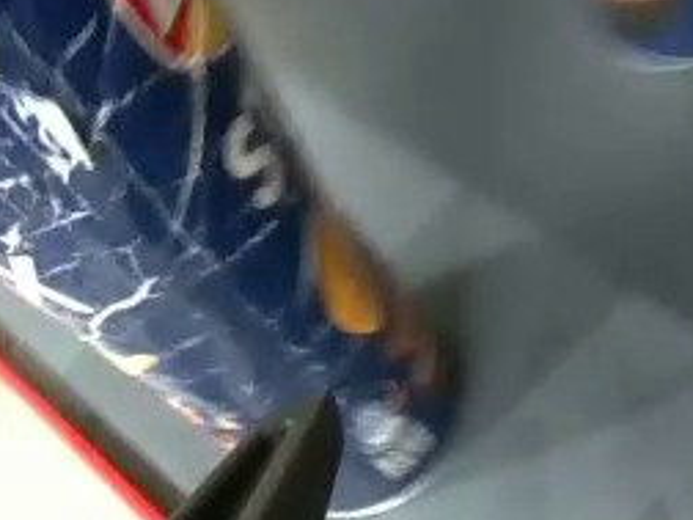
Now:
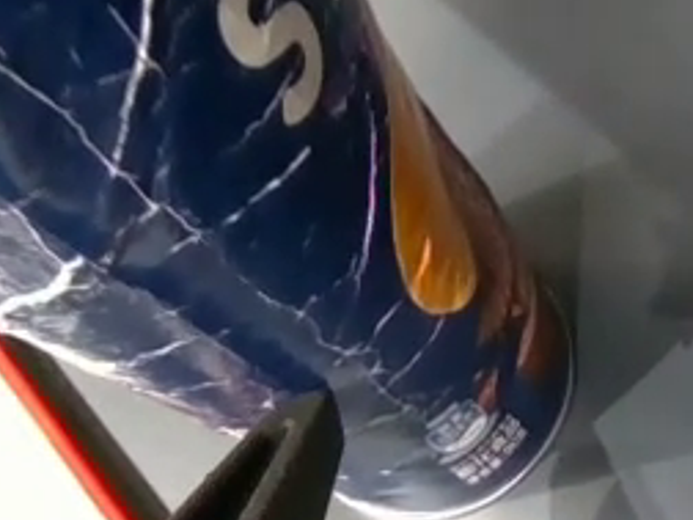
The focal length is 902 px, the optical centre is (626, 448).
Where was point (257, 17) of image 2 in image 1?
[247, 152]
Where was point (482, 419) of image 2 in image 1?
[396, 419]
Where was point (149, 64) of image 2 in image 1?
[198, 174]
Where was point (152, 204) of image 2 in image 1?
[193, 248]
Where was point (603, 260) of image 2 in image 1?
[487, 319]
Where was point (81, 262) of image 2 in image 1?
[155, 280]
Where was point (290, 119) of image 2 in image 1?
[263, 204]
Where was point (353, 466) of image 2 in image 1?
hidden
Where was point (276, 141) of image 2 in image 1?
[257, 216]
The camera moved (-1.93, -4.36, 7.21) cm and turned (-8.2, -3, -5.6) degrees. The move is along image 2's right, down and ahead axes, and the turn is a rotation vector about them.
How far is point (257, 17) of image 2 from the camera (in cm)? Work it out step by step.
In image 1: (247, 152)
Lens distortion: small
With the camera's turn undone = (247, 152) rotated by (8.2, 3, 5.6) degrees = (318, -27)
Disparity in x = 318 − 257 = 61 px
Pixels from centre = 318 − 626 = -308 px
Depth = (focal length × move right − pixels from centre × move ahead) ÷ disparity = (902 × (-1.93) − (-308) × 7.21) ÷ 61 = (-1740.86 − (-2220.68)) ÷ 61 = 479.82 ÷ 61 = 7.9 cm
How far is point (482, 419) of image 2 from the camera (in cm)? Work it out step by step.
In image 1: (396, 419)
Lens distortion: small
With the camera's turn undone = (396, 419) rotated by (8.2, 3, 5.6) degrees = (453, 269)
Disparity in y = 269 − 419 = -150 px
Pixels from centre = 269 − 448 = -179 px
Depth = (focal length × move down − pixels from centre × move ahead) ÷ disparity = (902 × (-4.36) − (-179) × 7.21) ÷ (-150) = (-3932.72 − (-1290.59)) ÷ (-150) = -2642.13 ÷ (-150) = 17.6 cm
